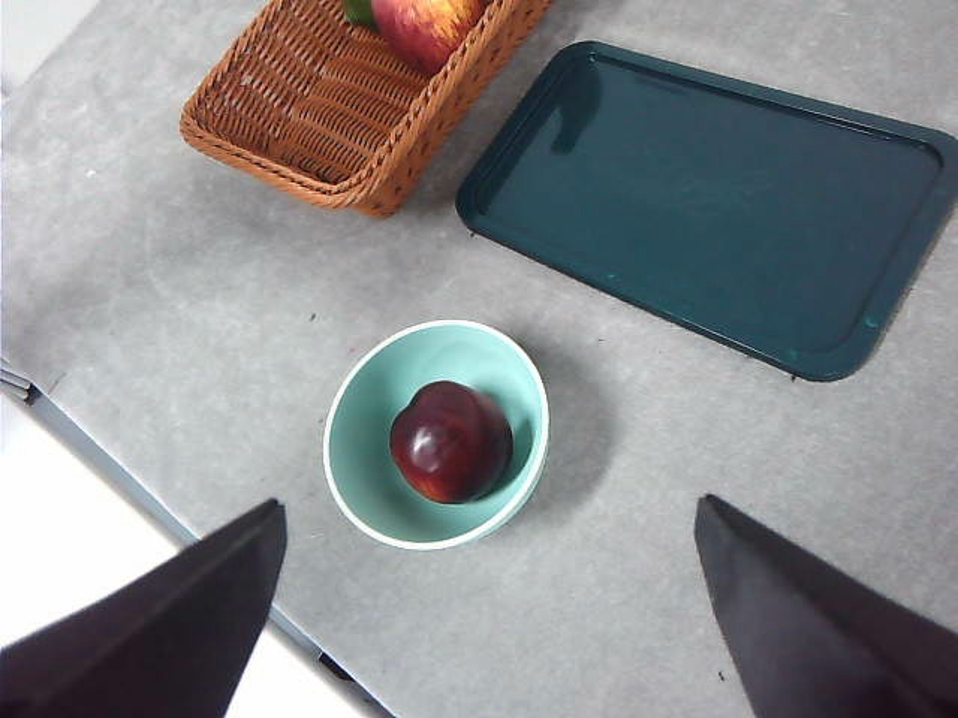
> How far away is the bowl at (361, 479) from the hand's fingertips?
26.0 cm, roughly.
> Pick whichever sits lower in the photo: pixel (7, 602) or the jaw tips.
Pixel (7, 602) is lower in the photo.
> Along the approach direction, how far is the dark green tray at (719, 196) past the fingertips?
30.5 cm in the pointing direction.
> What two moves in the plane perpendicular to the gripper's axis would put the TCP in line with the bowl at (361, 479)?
Move the gripper 7.2 cm to the left and 12.5 cm down.
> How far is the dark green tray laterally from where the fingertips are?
13.5 cm to the right, more or less.
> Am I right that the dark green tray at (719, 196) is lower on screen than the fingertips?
No.
